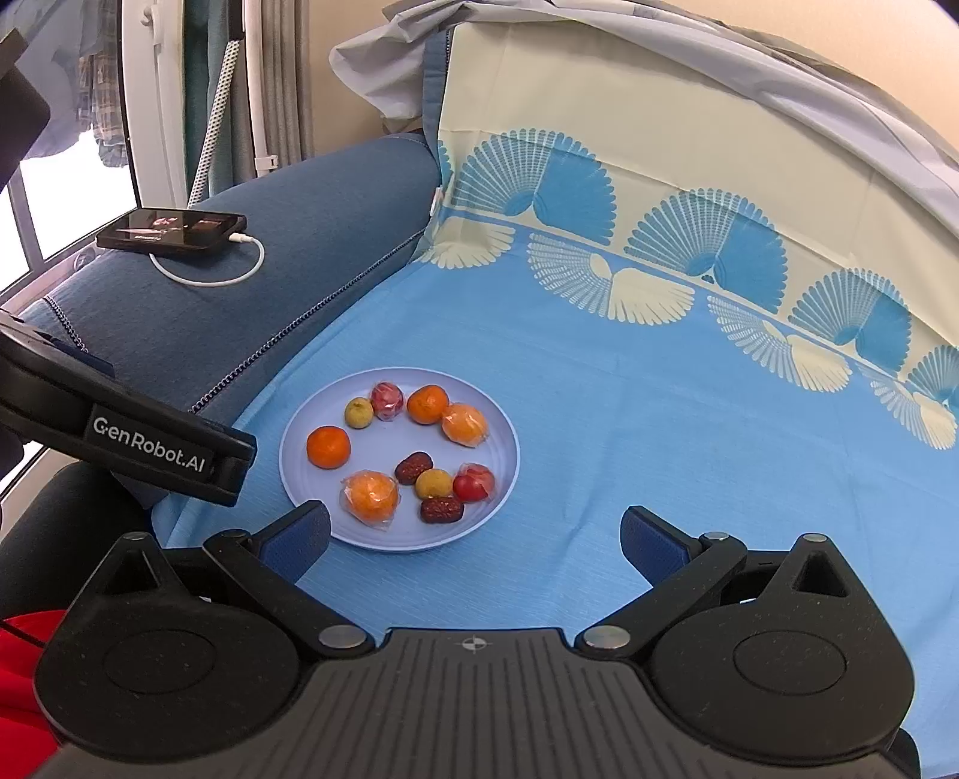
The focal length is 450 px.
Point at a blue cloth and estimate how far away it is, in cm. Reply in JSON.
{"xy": [667, 420], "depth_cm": 44.2}
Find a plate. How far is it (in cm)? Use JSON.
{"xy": [381, 444], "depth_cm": 38.7}
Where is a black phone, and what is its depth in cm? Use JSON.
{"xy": [178, 233], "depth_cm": 32.2}
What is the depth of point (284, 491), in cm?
33.8
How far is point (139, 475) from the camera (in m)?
0.089
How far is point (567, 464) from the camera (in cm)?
39.2
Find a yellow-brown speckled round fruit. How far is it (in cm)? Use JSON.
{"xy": [434, 482], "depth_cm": 34.0}
